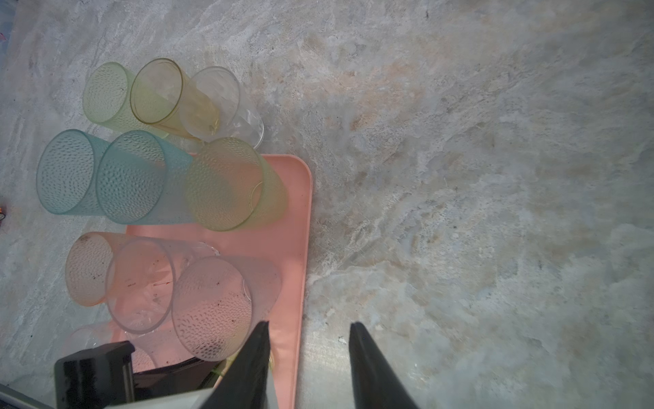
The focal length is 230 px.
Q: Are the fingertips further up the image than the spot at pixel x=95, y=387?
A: Yes.
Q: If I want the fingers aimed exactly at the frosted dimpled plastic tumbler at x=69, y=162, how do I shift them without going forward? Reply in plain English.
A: Adjust 23.4 cm to the left and 2.0 cm up.
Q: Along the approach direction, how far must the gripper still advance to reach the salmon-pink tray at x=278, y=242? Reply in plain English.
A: The salmon-pink tray is 17.2 cm ahead.
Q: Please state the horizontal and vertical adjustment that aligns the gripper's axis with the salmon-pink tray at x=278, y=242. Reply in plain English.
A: The sideways and vertical offset from the gripper's axis to the salmon-pink tray at x=278, y=242 is 3.7 cm to the left and 7.9 cm down.
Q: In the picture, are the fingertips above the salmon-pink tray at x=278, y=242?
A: No.
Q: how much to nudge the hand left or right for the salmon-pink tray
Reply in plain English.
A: Close to 3.7 cm to the left.
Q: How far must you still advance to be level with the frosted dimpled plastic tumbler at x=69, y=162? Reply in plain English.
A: Estimated 16.0 cm.
